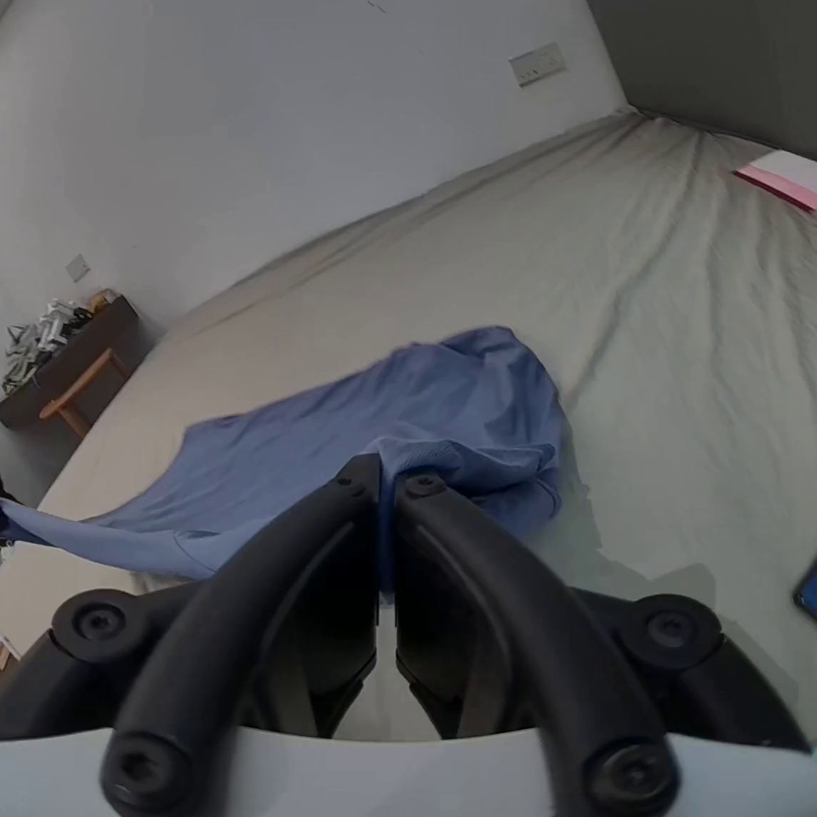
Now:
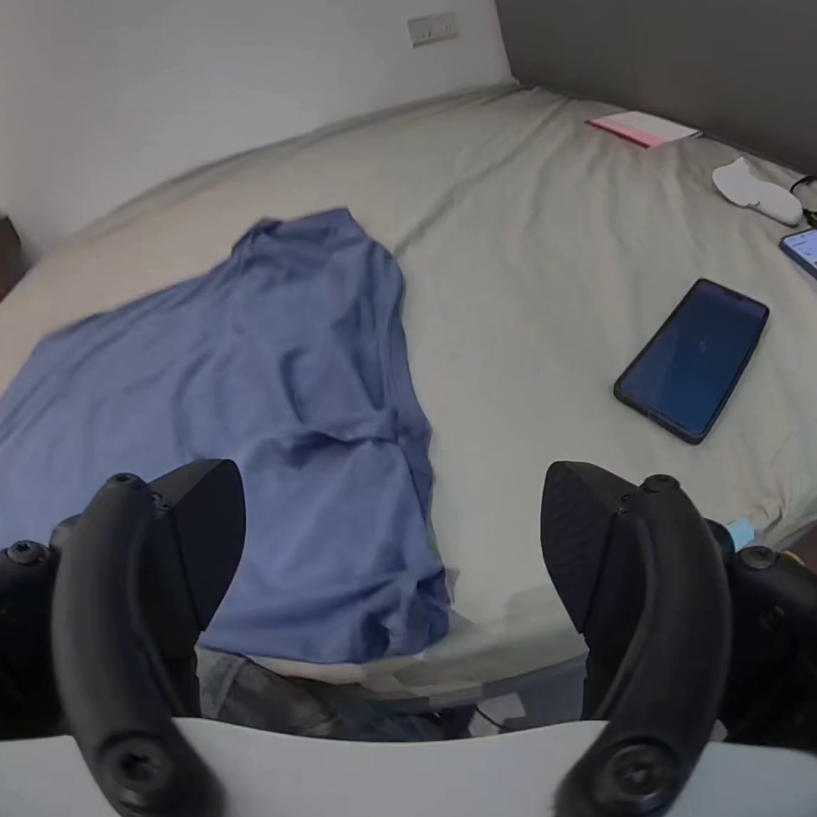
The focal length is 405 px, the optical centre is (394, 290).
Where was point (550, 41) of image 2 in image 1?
[670, 69]
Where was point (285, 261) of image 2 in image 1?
[446, 413]
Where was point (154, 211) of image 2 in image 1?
[275, 294]
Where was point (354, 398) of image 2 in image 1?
hidden
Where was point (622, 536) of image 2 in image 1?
on the gripper
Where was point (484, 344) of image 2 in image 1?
[681, 545]
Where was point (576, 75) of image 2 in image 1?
[706, 108]
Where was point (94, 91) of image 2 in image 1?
[194, 170]
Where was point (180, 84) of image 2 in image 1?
[282, 156]
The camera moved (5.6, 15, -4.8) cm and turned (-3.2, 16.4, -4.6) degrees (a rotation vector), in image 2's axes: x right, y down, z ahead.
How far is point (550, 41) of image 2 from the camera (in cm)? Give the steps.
Match in image 1: (670, 69)
Lens distortion: too large to triangulate
Estimated depth ≈ 95.9 cm
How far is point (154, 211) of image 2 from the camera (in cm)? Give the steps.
Match in image 1: (275, 294)
Lens distortion: too large to triangulate
Estimated depth ≈ 110.5 cm
